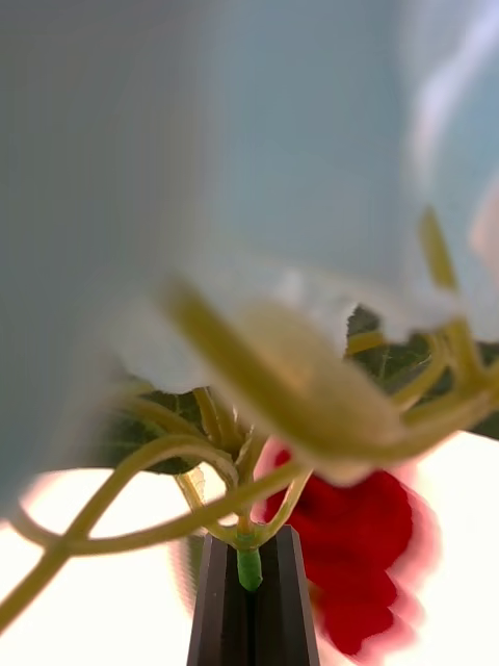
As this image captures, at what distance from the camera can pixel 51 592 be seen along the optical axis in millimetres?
353

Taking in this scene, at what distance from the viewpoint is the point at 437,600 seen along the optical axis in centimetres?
21.1

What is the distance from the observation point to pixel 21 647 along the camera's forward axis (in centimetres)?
37.6

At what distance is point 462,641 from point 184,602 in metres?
0.175

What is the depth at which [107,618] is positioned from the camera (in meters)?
0.323

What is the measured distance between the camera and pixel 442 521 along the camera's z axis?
0.677ft

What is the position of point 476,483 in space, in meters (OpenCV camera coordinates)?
(0.115, 0.074, 0.201)

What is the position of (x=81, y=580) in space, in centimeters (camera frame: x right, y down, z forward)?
(-13.5, 20.4, 33.6)

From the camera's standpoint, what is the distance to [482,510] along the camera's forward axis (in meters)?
0.200

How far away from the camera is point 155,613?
0.300 meters

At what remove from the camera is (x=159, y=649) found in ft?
0.979

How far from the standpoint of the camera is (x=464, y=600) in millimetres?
206

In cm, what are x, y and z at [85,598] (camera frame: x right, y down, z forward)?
(-13.1, 21.9, 33.4)
